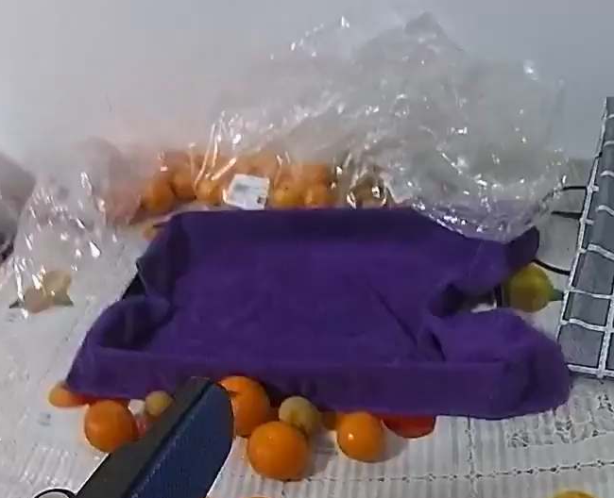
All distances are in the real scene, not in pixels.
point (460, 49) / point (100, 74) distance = 48 cm.
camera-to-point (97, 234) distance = 63 cm.
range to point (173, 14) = 68 cm.
